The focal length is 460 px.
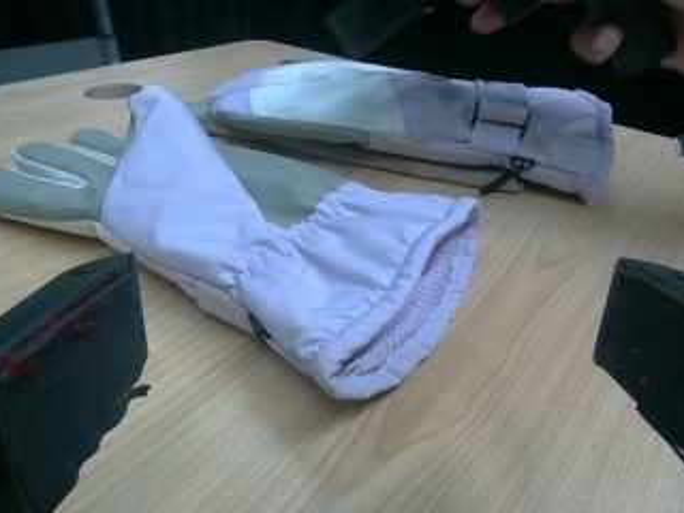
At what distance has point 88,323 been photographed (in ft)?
0.228

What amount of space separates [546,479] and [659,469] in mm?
36

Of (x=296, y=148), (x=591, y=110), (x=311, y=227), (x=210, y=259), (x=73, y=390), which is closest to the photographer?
(x=73, y=390)

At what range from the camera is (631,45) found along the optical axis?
0.727 ft

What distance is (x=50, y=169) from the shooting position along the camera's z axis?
221 millimetres

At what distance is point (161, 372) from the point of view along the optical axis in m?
0.157

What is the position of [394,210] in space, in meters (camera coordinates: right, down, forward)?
(0.021, -0.018, 0.185)

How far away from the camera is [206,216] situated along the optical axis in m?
0.174

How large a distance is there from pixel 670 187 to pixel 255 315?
285 mm

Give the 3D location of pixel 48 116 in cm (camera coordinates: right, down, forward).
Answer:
(-23.0, -10.9, 35.0)

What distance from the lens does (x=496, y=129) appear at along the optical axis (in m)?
0.265

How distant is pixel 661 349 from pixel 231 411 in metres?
0.118

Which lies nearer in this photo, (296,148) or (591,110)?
(591,110)

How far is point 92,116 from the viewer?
0.354m

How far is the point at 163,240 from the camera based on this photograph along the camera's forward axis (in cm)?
17.0

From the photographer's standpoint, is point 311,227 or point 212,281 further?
point 311,227

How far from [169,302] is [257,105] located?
0.451ft

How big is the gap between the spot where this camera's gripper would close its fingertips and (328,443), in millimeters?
58

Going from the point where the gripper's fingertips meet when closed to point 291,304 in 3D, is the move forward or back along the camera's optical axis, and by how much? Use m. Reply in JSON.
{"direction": "forward", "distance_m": 0.029}

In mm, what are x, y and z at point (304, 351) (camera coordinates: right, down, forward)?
(-11, 27, 134)

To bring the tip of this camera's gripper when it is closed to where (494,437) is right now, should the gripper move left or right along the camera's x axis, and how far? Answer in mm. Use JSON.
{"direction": "right", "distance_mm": 41}

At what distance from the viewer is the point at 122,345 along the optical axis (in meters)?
0.079

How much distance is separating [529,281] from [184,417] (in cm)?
15.6

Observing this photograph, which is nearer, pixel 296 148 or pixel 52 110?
pixel 296 148

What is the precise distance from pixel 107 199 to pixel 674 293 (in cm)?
19.3

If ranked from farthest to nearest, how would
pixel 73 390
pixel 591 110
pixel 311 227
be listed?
pixel 591 110
pixel 311 227
pixel 73 390

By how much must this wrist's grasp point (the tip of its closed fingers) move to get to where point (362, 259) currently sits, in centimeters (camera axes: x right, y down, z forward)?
(0.1, -0.5, 5.1)
